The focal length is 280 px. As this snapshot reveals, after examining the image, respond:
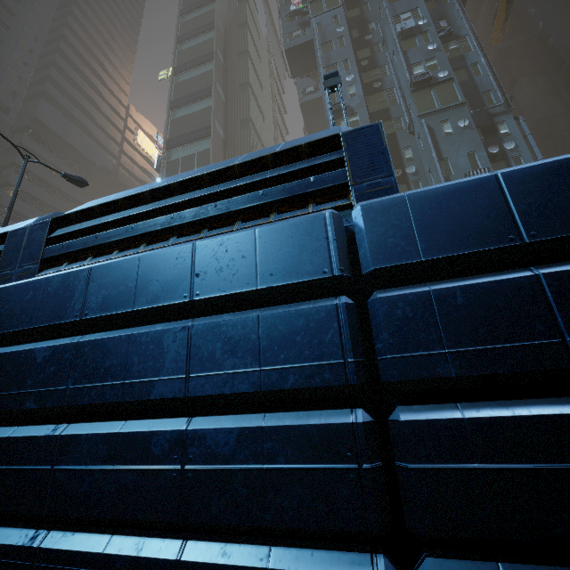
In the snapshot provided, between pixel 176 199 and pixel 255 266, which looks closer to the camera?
pixel 255 266

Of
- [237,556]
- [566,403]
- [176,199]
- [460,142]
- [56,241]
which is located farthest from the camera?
[460,142]

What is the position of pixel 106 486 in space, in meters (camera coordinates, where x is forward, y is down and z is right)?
(2.60, 1.84, -1.63)

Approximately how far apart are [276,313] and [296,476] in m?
1.30

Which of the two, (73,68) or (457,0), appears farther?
(73,68)

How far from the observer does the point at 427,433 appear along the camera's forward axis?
2.03 meters

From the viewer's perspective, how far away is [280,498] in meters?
2.16

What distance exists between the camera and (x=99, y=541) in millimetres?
2516

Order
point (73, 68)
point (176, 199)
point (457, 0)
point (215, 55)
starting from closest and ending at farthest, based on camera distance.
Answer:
point (176, 199)
point (457, 0)
point (215, 55)
point (73, 68)

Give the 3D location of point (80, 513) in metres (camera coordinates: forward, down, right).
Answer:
(2.59, 2.08, -1.86)

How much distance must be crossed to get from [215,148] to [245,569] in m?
32.1

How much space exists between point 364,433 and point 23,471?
346 centimetres

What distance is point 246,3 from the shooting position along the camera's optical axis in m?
40.4

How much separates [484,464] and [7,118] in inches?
2202

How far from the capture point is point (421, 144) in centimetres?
1984

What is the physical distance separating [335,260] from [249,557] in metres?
2.44

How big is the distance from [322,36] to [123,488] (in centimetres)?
3295

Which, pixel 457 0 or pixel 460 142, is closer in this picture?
pixel 460 142

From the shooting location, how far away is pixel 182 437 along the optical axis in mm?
2541

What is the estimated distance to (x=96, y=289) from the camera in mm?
3441

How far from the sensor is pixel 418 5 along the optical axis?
75.0ft

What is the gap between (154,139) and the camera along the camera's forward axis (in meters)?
60.4

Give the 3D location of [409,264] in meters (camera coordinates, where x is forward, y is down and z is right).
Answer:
(2.46, -0.17, 1.07)
